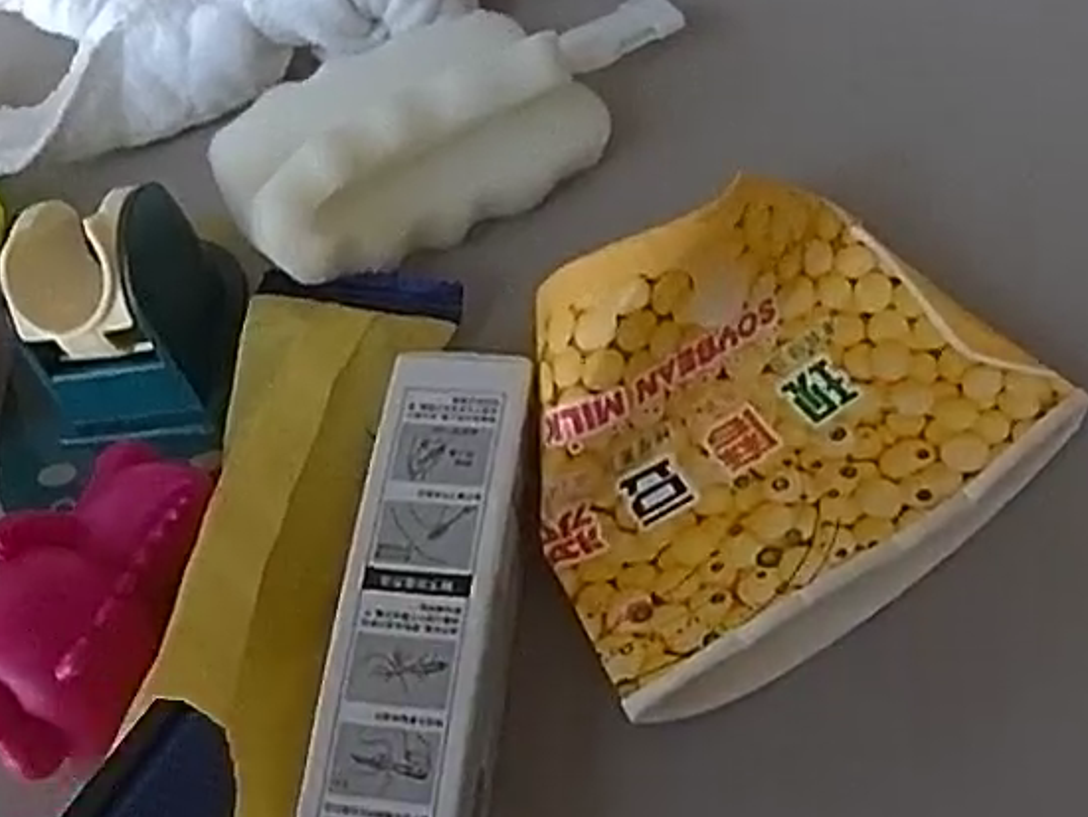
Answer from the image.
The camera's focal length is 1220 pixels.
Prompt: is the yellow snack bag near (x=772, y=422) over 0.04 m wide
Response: Yep.

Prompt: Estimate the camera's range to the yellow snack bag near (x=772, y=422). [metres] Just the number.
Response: 0.225

